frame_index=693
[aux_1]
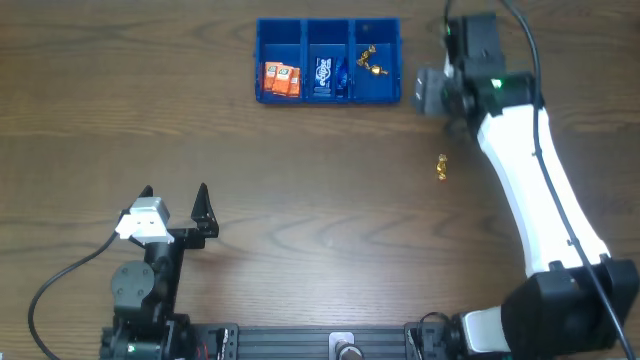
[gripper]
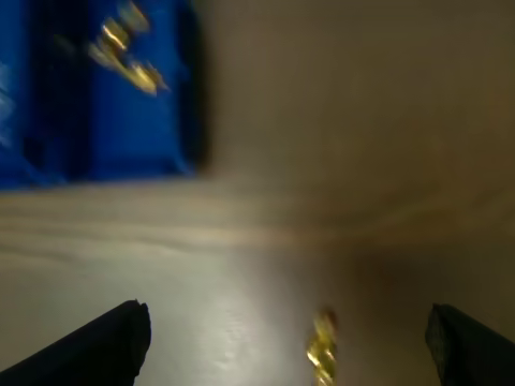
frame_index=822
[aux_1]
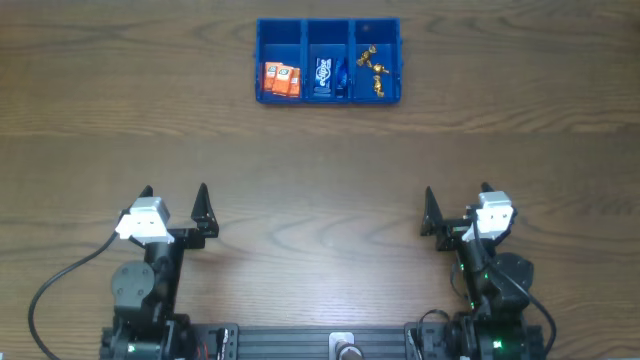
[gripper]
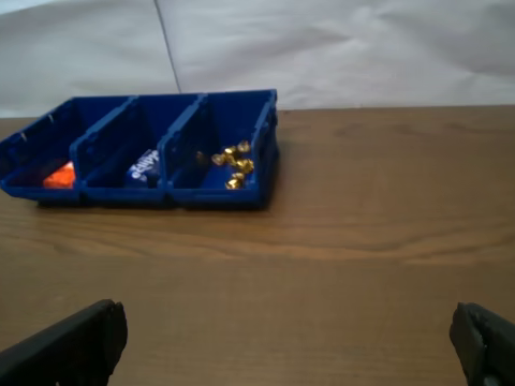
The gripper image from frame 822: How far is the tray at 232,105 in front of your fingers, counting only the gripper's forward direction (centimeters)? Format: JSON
{"result_cm": 38.9}
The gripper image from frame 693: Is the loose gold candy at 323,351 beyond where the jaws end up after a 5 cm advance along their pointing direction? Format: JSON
{"result": true}
